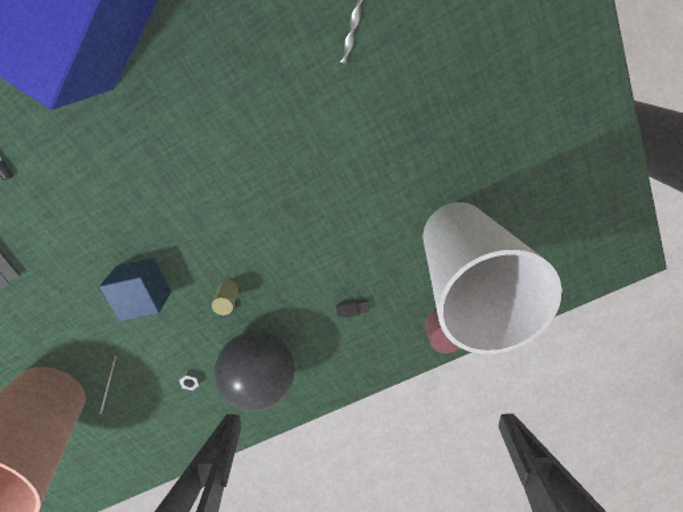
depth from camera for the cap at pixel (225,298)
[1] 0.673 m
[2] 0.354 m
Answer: 2
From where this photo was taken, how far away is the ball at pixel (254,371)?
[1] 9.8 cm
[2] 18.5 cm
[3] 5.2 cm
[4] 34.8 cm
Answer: 4
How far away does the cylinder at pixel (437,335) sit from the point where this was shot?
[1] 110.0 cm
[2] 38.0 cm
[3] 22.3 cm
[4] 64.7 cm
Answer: 2
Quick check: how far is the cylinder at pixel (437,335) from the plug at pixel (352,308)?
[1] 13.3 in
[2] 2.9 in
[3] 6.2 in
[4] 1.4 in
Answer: 2
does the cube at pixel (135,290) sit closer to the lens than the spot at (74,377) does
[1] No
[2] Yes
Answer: 2
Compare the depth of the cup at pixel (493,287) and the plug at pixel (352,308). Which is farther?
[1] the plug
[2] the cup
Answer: 1
